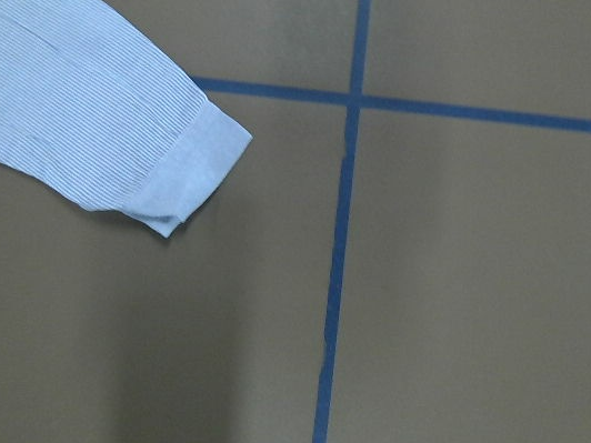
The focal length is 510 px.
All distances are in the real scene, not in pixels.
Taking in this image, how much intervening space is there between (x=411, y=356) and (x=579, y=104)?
0.762 ft

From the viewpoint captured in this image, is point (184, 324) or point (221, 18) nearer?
point (184, 324)

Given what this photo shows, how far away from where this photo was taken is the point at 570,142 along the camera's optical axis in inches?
15.48

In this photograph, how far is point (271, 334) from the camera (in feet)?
1.232

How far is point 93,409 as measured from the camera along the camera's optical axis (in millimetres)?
369

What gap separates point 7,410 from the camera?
0.368 m

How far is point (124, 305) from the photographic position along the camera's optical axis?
1.238 ft

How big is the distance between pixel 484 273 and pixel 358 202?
10.8 centimetres

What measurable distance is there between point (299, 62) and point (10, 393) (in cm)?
32.6

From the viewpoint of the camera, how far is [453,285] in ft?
1.249

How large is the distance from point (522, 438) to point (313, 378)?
0.515 feet

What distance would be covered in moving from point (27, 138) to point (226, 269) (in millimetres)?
182

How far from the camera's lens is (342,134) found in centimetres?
39.3

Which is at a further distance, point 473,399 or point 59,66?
point 59,66

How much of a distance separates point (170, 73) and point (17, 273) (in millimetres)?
189

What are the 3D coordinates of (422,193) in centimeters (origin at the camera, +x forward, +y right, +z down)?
(38.8, 9.6, -2.1)

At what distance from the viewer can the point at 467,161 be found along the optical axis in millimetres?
391

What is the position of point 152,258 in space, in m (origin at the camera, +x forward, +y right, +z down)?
(0.382, -0.106, 0.027)

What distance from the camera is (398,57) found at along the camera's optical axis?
1.310ft

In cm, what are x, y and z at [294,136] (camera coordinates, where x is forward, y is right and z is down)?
(39.3, 0.0, -6.5)
